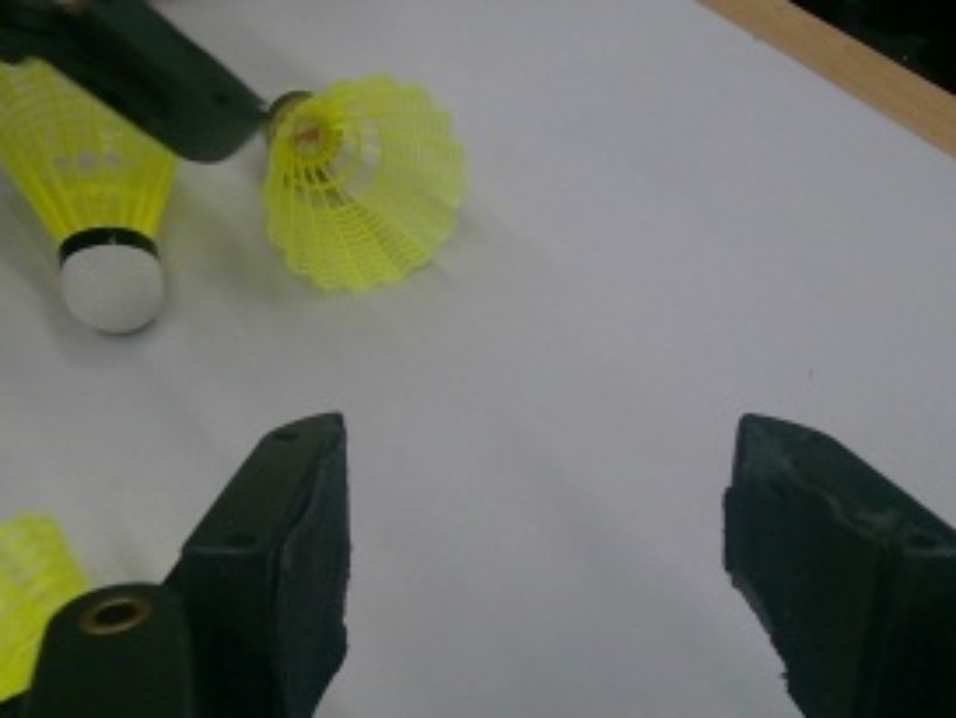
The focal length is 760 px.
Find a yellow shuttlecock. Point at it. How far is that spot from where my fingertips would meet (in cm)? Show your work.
Where the fingertips would meet: at (534, 464), depth: about 11.2 cm
Yellow shuttlecock: at (365, 183), depth: about 23.1 cm
Forward = object depth - fingertip depth = 23.1 - 11.2 = 11.9 cm
Right of the fingertips: about -4.2 cm
Down from the fingertips: about -7.8 cm
Distance = sqrt(forward^2 + right^2 + down^2) = sqrt(11.9^2 + (-4.2)^2 + (-7.8)^2) = 14.8 cm
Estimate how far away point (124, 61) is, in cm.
14.8
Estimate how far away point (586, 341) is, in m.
0.244
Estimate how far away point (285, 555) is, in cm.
7.1
